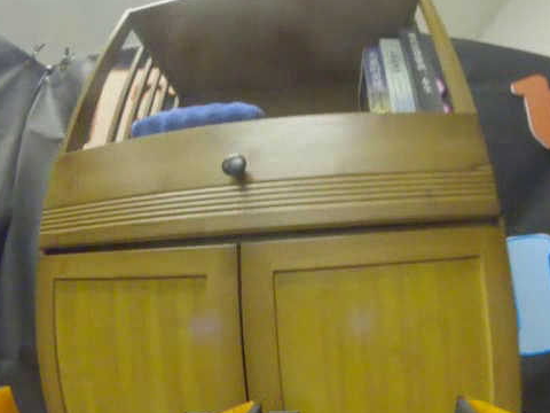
Taking depth into account, point x=240, y=134 and point x=159, y=47 are 53 cm apart.
Looking through the camera, point x=540, y=67 is about 91 cm away.
Measured point to point, point x=368, y=287 and point x=134, y=213 are 27 cm apart.
In the comparison between point x=366, y=77 and point x=207, y=147, the closer to the camera is point x=207, y=147.
